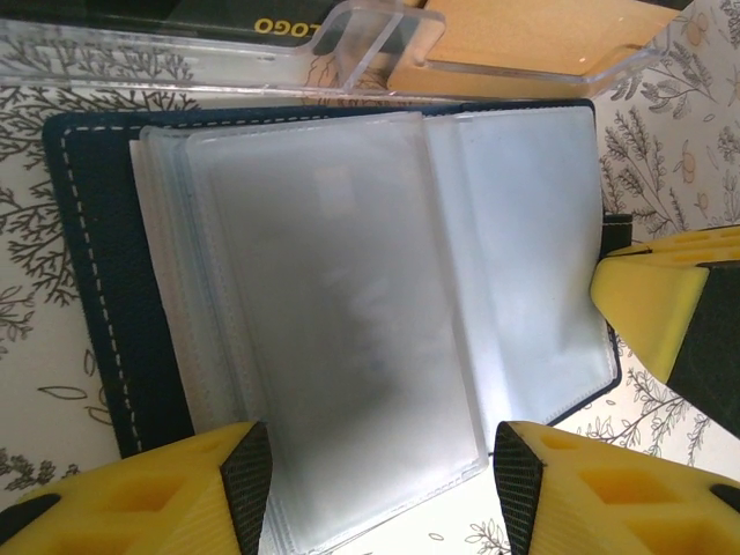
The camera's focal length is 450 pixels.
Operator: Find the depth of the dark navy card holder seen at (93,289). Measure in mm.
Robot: ~87 millimetres
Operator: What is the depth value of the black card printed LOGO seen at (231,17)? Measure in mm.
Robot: ~92 millimetres
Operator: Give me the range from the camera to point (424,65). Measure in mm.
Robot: ~117 millimetres
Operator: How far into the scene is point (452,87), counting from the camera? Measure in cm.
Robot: ~13.0 centimetres
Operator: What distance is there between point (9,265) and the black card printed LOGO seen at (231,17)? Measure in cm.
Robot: ~6.5 centimetres
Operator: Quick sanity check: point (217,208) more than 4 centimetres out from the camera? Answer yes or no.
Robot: yes
